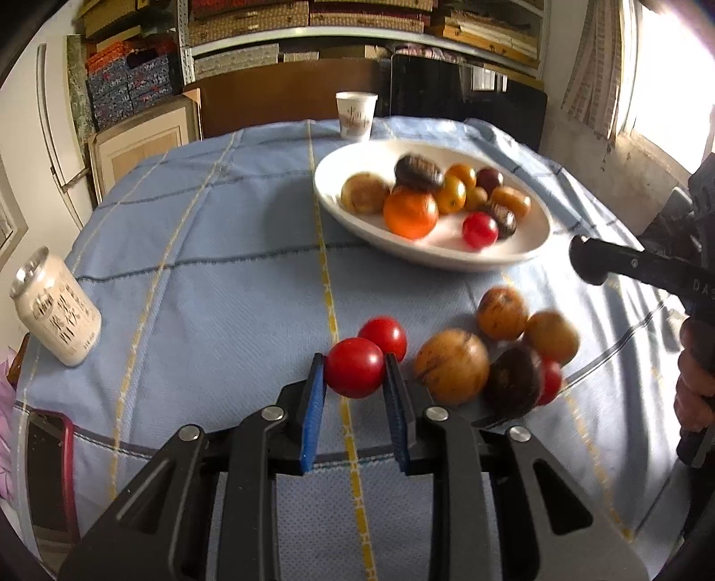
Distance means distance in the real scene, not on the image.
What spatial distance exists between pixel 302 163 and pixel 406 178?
21.8 centimetres

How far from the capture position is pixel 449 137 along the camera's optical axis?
491mm

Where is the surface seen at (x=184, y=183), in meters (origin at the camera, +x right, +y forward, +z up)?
(-0.254, 0.332, 0.168)

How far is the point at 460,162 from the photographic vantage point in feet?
1.088

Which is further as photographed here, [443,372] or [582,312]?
[582,312]

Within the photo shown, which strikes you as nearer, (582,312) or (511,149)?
(582,312)

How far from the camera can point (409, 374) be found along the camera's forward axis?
160 mm

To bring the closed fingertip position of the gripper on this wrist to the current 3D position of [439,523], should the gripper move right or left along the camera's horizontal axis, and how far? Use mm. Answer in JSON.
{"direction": "right", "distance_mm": 19}

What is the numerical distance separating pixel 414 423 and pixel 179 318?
7.31 inches

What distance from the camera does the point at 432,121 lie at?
1.787ft

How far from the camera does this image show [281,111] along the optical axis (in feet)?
3.308

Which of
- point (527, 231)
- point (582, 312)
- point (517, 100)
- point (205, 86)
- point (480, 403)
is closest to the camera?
point (480, 403)

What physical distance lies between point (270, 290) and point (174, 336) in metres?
0.083

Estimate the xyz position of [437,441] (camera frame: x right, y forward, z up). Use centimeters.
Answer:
(2.5, 7.0, -4.3)

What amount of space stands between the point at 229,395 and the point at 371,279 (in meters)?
0.132

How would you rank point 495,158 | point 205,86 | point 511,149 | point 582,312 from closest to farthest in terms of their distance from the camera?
point 582,312, point 495,158, point 511,149, point 205,86

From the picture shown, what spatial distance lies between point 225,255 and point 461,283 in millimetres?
204

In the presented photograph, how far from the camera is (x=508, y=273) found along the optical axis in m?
0.223

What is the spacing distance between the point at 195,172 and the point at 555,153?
1807 millimetres

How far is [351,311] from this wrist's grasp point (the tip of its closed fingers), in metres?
0.064

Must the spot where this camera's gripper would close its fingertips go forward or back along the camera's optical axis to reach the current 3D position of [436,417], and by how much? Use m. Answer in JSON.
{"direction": "back", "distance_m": 0.055}

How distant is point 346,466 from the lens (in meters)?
0.124

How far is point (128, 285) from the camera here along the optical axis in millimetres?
200

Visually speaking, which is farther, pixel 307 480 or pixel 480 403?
pixel 480 403

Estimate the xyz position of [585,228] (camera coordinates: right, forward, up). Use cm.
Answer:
(31.5, 26.6, 9.0)

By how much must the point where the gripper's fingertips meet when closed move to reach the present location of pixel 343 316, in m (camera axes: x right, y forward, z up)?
(-0.007, 0.057, 0.020)

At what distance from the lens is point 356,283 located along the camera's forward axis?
0.680ft
